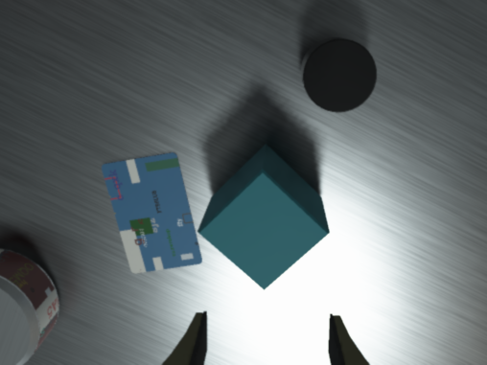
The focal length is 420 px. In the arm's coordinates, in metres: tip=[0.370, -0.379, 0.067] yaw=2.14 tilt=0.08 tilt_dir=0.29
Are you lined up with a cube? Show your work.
Cube: pixel (265, 218)
Going straight down, the gripper lands at: (272, 226)
Gap right in the picture ≈ -0.005 m
Gap up in the picture ≈ 0.004 m
Picture right, in the arm's axes = (cos(yaw), sin(yaw)) = (cos(2.14), sin(2.14)) = (-0.539, 0.842)
Picture up, in the arm's axes = (-sin(yaw), cos(yaw)) = (-0.842, -0.539)
Move = gap right · picture right + gap up · picture up = -0.005 · (-0.539, 0.842) + 0.004 · (-0.842, -0.539) = (-0.001, -0.006) m
Goal = tip + move = (0.370, -0.379) + (-0.001, -0.006) = (0.369, -0.385) m
Length of the move = √((-0.001)² + (-0.006)²) = 0.006 m
Lined up (within 0.02 m)? 0.006 < 0.02, so yes
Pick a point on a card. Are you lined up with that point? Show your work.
Card: pixel (152, 213)
Going straight down, the gripper lands at: (272, 226)
Gap right in the picture ≈ -0.085 m
Gap up in the picture ≈ -0.020 m (measured parallel to the ground, though from here the point appears above the landing spot)
Picture right, in the arm's axes = (cos(yaw), sin(yaw)) = (cos(2.14), sin(2.14)) = (-0.539, 0.842)
Picture up, in the arm's axes = (-sin(yaw), cos(yaw)) = (-0.842, -0.539)
Move = gap right · picture right + gap up · picture up = -0.085 · (-0.539, 0.842) + (-0.020) · (-0.842, -0.539) = (0.063, -0.061) m
Goal = tip + move = (0.370, -0.379) + (0.063, -0.061) = (0.433, -0.440) m
Length of the move = √(0.063² + (-0.061)²) = 0.088 m
Lined up (within 0.02 m)? 0.088 ≥ 0.02, so no
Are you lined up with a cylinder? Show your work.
Cylinder: pixel (338, 74)
Going straight down, the gripper lands at: (272, 226)
Gap right in the picture ≈ 0.036 m
Gap up in the picture ≈ 0.084 m
Picture right, in the arm's axes = (cos(yaw), sin(yaw)) = (cos(2.14), sin(2.14)) = (-0.539, 0.842)
Picture up, in the arm's axes = (-sin(yaw), cos(yaw)) = (-0.842, -0.539)
Move = gap right · picture right + gap up · picture up = 0.036 · (-0.539, 0.842) + 0.084 · (-0.842, -0.539) = (-0.090, -0.015) m
Goal = tip + move = (0.370, -0.379) + (-0.090, -0.015) = (0.280, -0.394) m
Length of the move = √((-0.090)² + (-0.015)²) = 0.091 m
Lined up (within 0.02 m)? 0.091 ≥ 0.02, so no
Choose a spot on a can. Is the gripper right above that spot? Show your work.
Can: pixel (3, 307)
Going straight down, the gripper lands at: (272, 226)
Gap right in the picture ≈ -0.178 m
Gap up in the picture ≈ -0.076 m
Picture right, in the arm's axes = (cos(yaw), sin(yaw)) = (cos(2.14), sin(2.14)) = (-0.539, 0.842)
Picture up, in the arm's axes = (-sin(yaw), cos(yaw)) = (-0.842, -0.539)
Move = gap right · picture right + gap up · picture up = -0.178 · (-0.539, 0.842) + (-0.076) · (-0.842, -0.539) = (0.160, -0.109) m
Goal = tip + move = (0.370, -0.379) + (0.160, -0.109) = (0.530, -0.488) m
Length of the move = √(0.160² + (-0.109)²) = 0.194 m
Lined up (within 0.02 m)? 0.194 ≥ 0.02, so no
